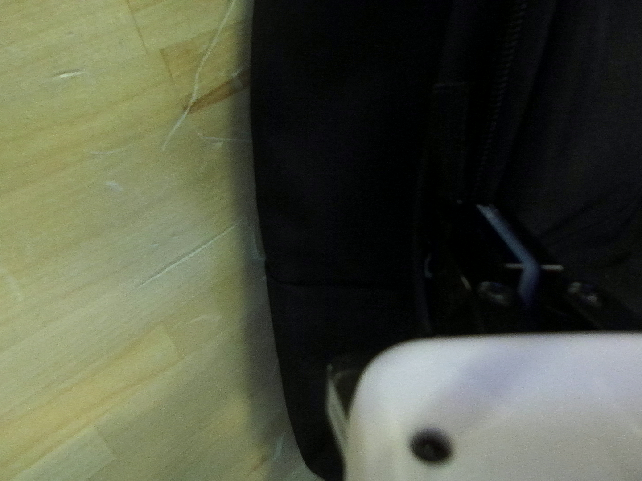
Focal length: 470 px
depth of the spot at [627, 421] The spot at [627, 421] lies at roughly 69 millimeters from the camera.
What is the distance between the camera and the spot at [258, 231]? Seen from the camera, the spot at [258, 231] lies at a depth of 246 millimeters.
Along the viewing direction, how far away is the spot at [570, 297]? From the viewpoint of this photo, the spot at [570, 297] is 116 millimeters away.
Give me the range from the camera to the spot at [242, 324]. Seen from the camera, the spot at [242, 324] lies at a depth of 259 millimeters.
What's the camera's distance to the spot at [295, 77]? The distance from the camera to the spot at [295, 77] is 188 millimeters.
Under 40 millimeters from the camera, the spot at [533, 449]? No
